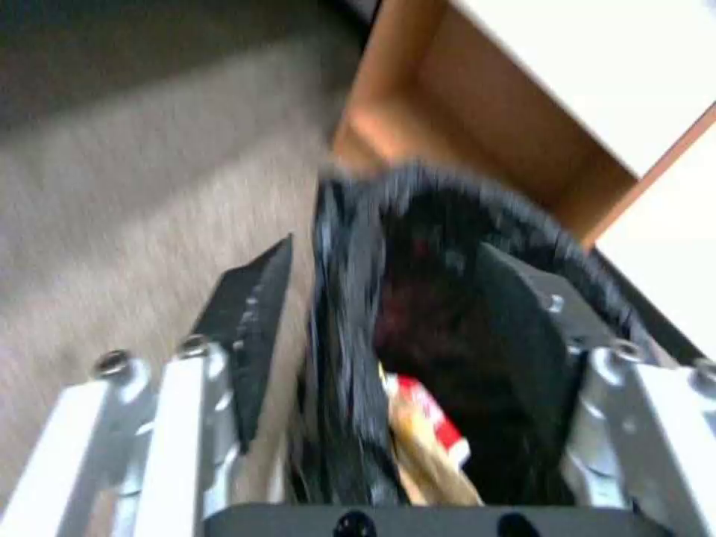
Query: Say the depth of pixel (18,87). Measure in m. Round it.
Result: The depth is 0.50 m.
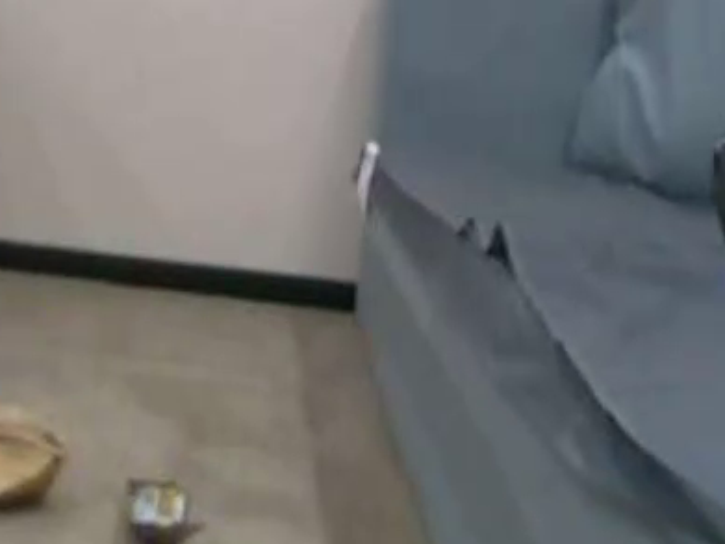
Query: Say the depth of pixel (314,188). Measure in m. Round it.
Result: The depth is 1.89 m.
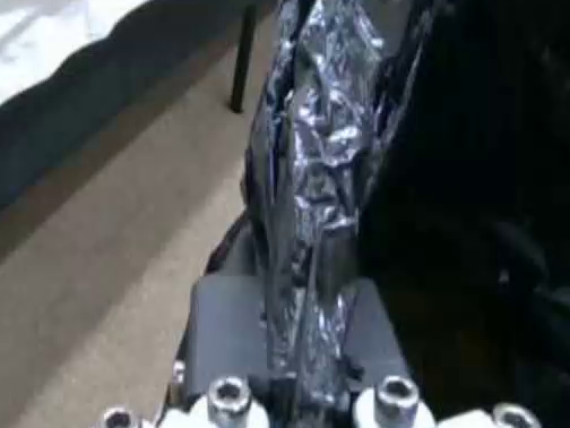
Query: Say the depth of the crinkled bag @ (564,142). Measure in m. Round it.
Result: The depth is 0.20 m.
